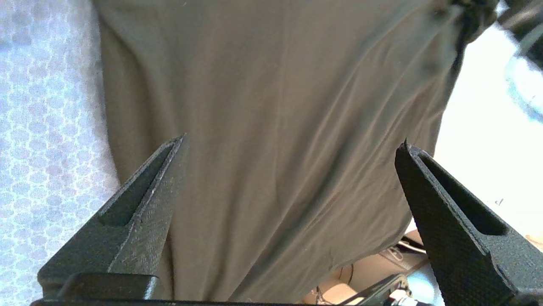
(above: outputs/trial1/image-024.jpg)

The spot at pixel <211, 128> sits 21 cm from the camera.
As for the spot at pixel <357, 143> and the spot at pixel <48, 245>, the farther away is the spot at pixel <357, 143>.
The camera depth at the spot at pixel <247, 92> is 22 cm.
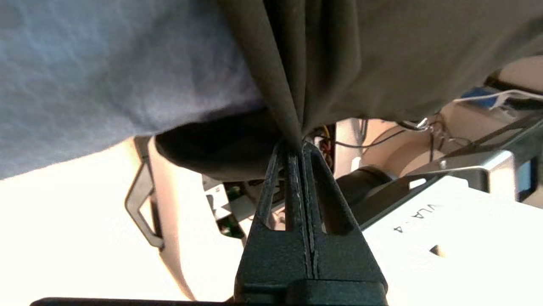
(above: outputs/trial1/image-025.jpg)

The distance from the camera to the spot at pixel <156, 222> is 55 cm.
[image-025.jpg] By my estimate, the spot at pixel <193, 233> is 56 cm from the camera.
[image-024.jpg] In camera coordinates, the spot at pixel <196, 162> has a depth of 21 cm.
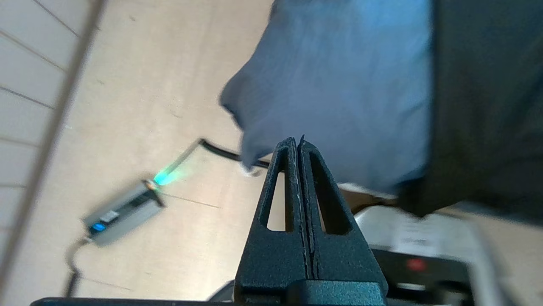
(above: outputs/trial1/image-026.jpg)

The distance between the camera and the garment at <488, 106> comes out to 34 cm.
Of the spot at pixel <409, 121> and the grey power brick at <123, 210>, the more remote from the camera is the grey power brick at <123, 210>.
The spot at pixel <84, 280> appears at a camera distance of 87 cm.
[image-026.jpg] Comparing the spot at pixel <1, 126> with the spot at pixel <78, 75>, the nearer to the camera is the spot at pixel <1, 126>.
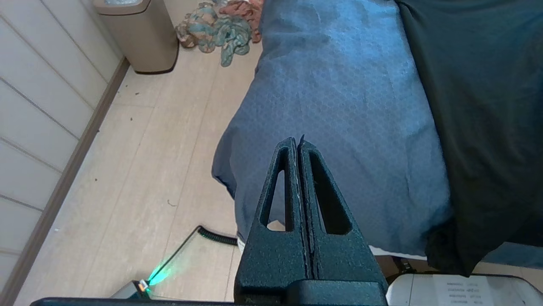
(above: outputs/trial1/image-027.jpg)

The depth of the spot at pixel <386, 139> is 30 cm.
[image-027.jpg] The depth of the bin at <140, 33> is 95 cm.
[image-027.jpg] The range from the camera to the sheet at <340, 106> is 31 cm.
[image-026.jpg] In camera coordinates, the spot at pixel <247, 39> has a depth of 94 cm.
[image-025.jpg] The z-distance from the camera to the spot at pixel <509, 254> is 23 cm.
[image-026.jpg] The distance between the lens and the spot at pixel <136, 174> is 92 cm.
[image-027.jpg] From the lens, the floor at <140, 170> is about 95 cm away.
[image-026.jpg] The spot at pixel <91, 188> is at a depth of 92 cm.
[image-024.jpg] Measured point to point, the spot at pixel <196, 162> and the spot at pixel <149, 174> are 12 cm apart.
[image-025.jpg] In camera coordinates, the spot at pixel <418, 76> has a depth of 16 cm.
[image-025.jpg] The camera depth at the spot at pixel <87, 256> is 49 cm.
